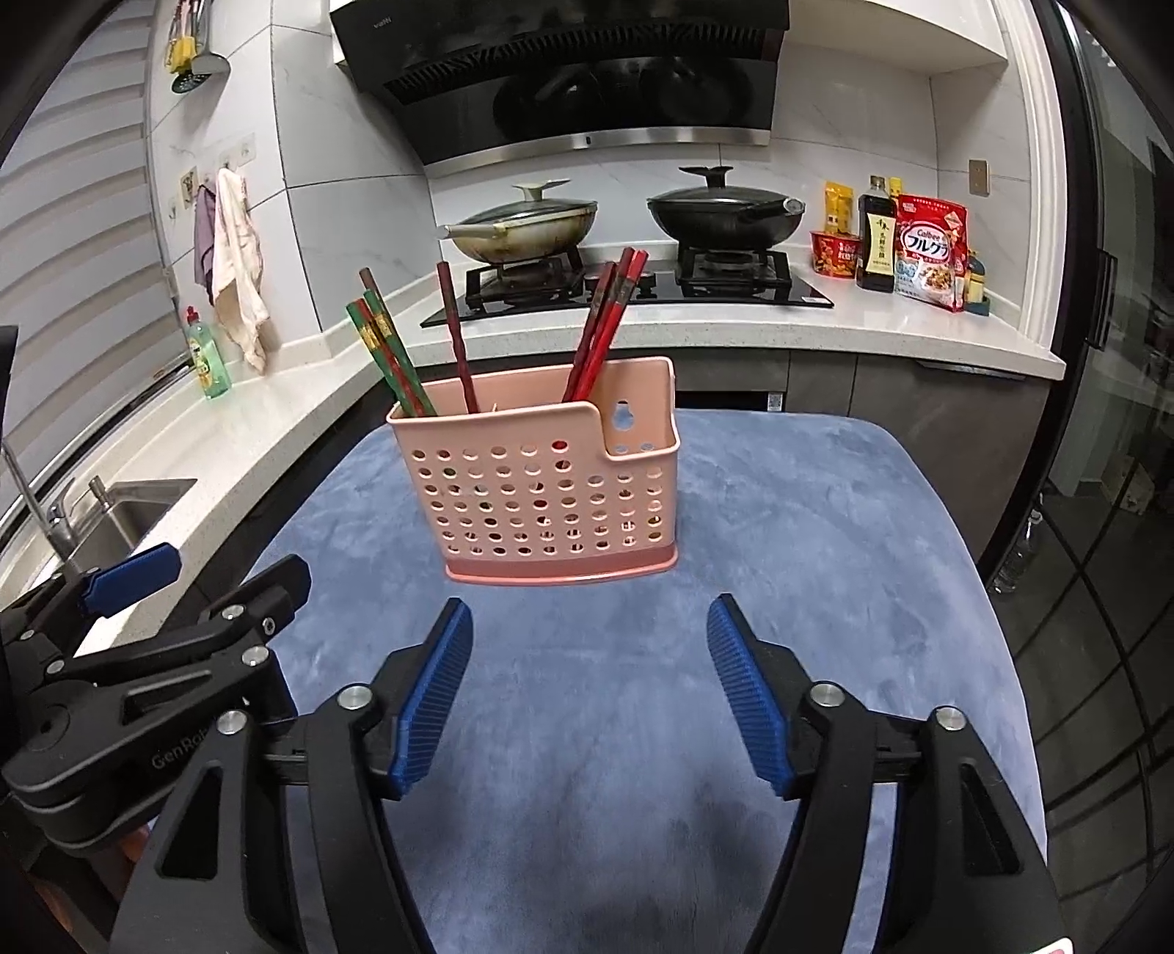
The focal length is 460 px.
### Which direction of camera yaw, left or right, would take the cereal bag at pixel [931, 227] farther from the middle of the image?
left

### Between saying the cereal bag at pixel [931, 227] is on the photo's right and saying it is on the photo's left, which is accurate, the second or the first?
the first

